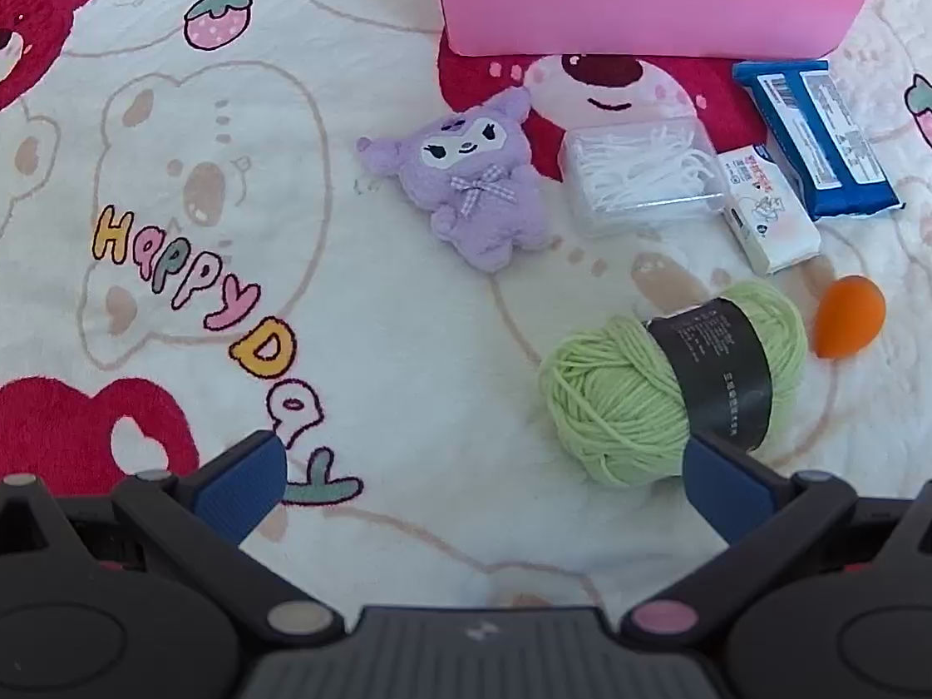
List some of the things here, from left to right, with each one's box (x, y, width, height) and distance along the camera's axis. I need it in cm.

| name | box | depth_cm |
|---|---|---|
| purple plush toy | [357, 87, 192, 185] | 33.2 |
| green yarn skein | [539, 282, 269, 204] | 24.5 |
| clear plastic cotton swab box | [560, 117, 167, 119] | 33.4 |
| small white box | [719, 146, 103, 130] | 32.7 |
| blue wipes package | [732, 61, 169, 159] | 34.4 |
| orange egg-shaped object | [813, 275, 73, 84] | 29.3 |

